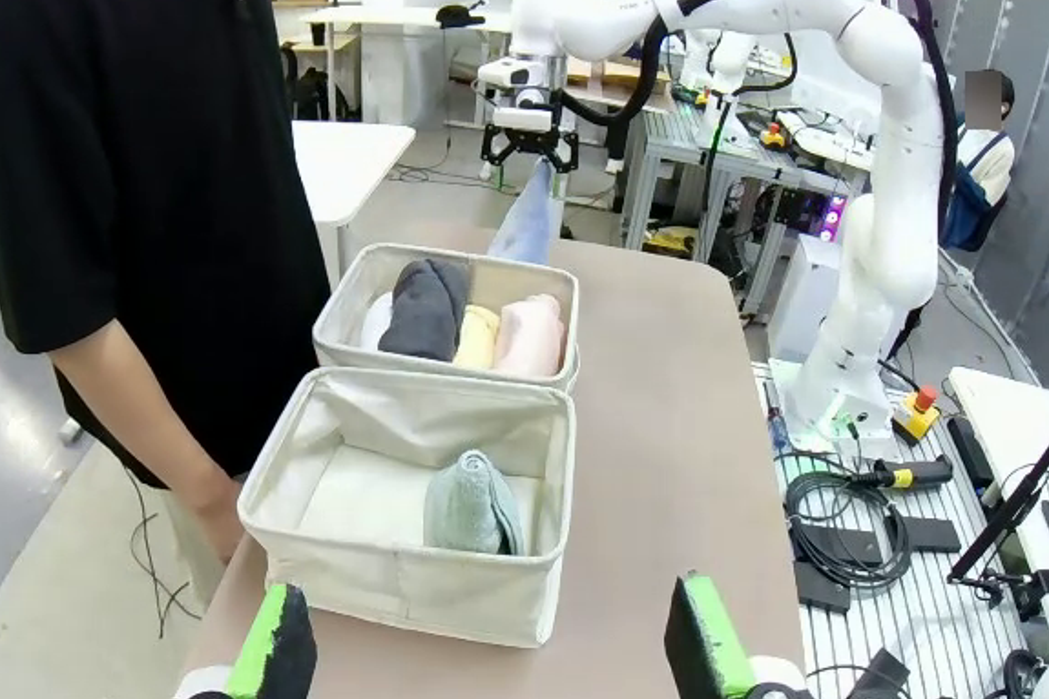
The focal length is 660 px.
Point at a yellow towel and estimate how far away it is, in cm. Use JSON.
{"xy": [482, 323], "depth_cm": 83.0}
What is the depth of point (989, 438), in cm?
95.6
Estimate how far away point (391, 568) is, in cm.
52.8
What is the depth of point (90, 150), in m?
0.450
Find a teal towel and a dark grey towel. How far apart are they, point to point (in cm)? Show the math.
Teal towel: at (469, 511), depth ~ 51.7 cm
Dark grey towel: at (433, 287), depth ~ 77.0 cm
Difference across the image ~ 23.2 cm
Depth difference = 77.0 - 51.7 = 25.3 cm
Straight-line distance = sqrt(difference across the image**2 + depth difference**2) = sqrt(23.2**2 + 25.3**2) = 34.3 cm
